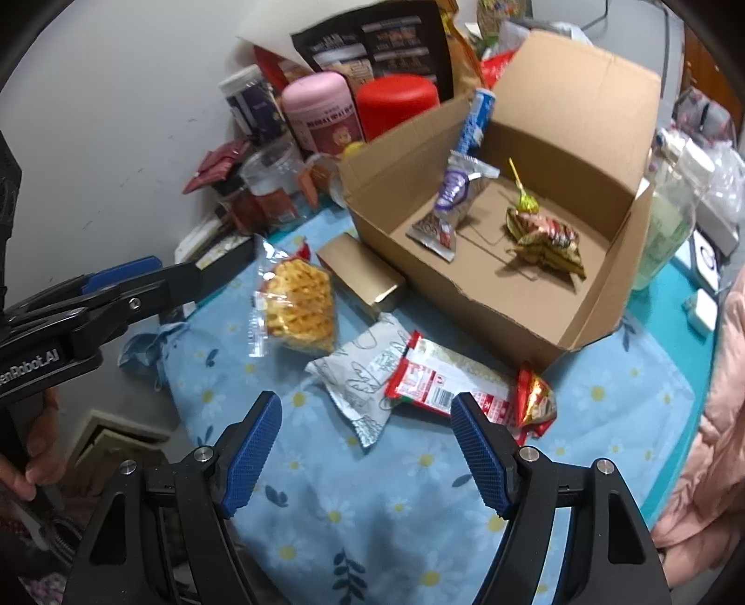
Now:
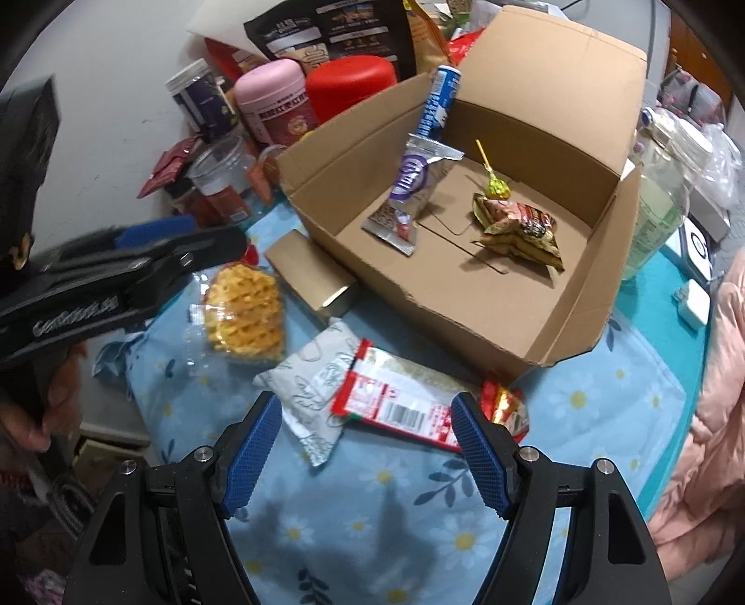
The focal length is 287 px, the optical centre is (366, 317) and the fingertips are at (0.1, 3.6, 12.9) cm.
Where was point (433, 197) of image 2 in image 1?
[471, 210]
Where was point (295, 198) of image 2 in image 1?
[352, 201]
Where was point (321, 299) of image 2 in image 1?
[373, 296]
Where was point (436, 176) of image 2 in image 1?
[475, 191]
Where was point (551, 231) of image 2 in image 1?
[574, 242]
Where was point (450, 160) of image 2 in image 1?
[487, 178]
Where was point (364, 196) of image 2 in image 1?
[409, 206]
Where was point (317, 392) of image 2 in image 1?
[373, 376]
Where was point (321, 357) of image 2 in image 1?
[376, 345]
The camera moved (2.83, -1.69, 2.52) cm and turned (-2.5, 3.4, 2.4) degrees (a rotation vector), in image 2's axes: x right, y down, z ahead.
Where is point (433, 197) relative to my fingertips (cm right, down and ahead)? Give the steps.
Match in image 1: (471, 210)
Lens distortion: too large to triangulate
Estimated depth ≈ 30.4 cm
Right of the camera ≈ 7.8 cm
Down from the camera ≈ -13.9 cm
Offset = (right, down, depth) − fingertips = (7.8, -13.9, 30.4) − (0.1, 3.6, 12.9) = (7.7, -17.5, 17.5) cm
Is that point where the fingertips would close? no
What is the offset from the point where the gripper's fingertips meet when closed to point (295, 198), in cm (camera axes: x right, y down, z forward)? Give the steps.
Match in image 1: (352, 201)
Lens distortion: too large to triangulate
Estimated depth ≈ 23.8 cm
Right of the camera ≈ -6.4 cm
Down from the camera ≈ -10.8 cm
Offset = (right, down, depth) − fingertips = (-6.4, -10.8, 23.8) − (0.1, 3.6, 12.9) = (-6.5, -14.4, 10.9) cm
Is that point where the fingertips would close? no
